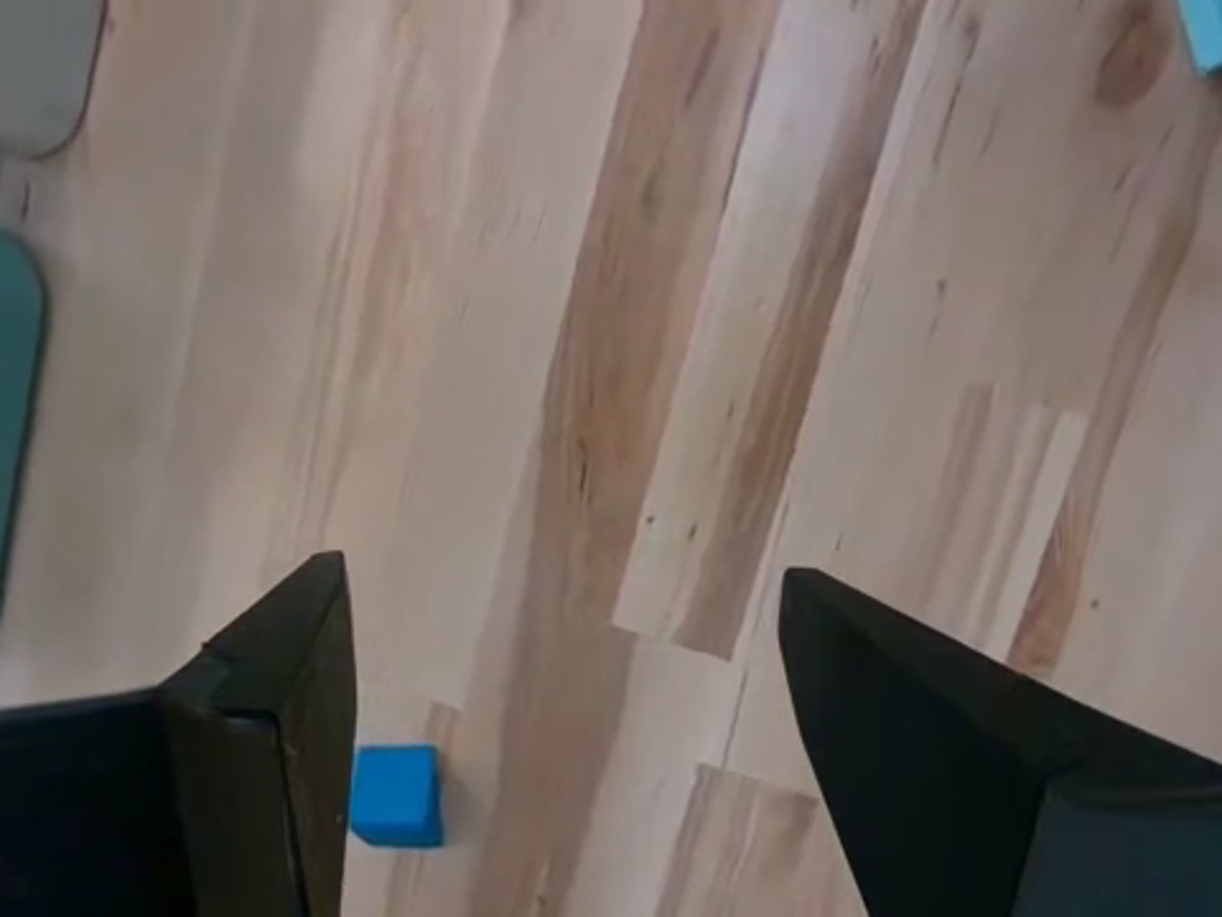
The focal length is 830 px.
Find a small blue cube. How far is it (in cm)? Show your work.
Pixel: (398, 796)
Opposite edges: (395, 745), (395, 846)
Apparent size = 846 - 745 = 101 px
True size: about 3.6 cm
Distance = focal length * true size / apparent size = 830 * 3.6 / 101 = 29.6 cm
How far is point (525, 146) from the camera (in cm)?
27.8
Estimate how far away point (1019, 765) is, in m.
0.06
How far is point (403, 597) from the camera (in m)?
0.30
